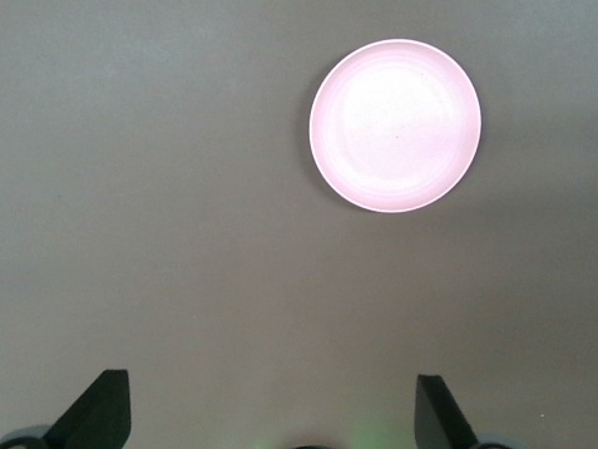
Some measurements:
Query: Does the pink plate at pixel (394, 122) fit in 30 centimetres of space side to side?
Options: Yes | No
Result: Yes
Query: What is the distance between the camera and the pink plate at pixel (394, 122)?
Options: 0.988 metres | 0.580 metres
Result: 0.580 metres
